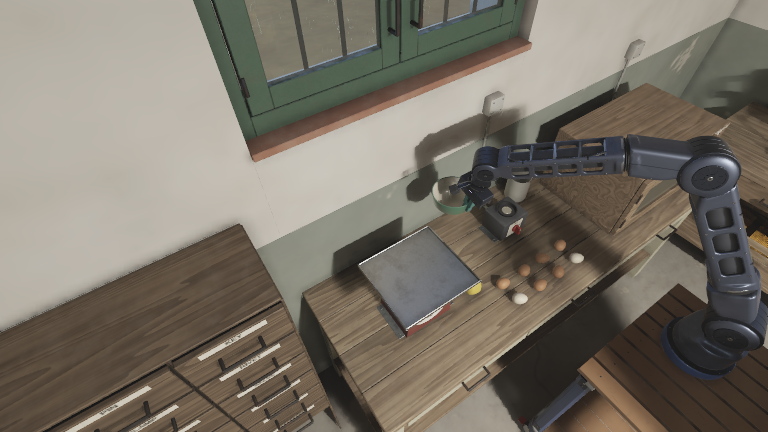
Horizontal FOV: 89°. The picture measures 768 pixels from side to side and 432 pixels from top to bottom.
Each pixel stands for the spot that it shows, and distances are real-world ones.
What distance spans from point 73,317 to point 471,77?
129.1 centimetres

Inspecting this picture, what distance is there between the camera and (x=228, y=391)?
1052 millimetres

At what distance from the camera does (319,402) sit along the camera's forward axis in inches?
58.53

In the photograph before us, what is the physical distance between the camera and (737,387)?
1.224 meters

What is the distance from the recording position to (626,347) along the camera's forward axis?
1313 millimetres

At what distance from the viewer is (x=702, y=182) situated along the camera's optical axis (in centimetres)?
89.7

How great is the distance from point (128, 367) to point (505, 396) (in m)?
1.754

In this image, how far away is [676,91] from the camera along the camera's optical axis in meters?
2.470

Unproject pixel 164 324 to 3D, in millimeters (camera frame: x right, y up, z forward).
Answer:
(-511, -253, 917)

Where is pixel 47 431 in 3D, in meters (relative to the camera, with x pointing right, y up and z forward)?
(-0.680, -0.435, 0.795)

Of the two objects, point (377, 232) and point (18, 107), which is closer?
point (18, 107)

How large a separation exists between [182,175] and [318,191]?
0.403 metres

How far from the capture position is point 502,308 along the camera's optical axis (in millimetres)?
1461

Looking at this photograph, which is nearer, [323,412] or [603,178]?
[603,178]

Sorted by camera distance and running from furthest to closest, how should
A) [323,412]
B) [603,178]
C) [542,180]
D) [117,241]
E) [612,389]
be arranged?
1. [323,412]
2. [542,180]
3. [603,178]
4. [612,389]
5. [117,241]

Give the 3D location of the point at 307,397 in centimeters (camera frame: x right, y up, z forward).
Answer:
(-27.0, -64.0, 138.9)

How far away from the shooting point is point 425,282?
1282 mm

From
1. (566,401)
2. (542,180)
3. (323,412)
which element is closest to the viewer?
(566,401)

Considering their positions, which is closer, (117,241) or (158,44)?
(158,44)

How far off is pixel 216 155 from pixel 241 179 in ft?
0.339

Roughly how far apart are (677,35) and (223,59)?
2.202 meters

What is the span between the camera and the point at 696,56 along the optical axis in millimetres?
2288

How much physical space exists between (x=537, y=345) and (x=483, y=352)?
999mm
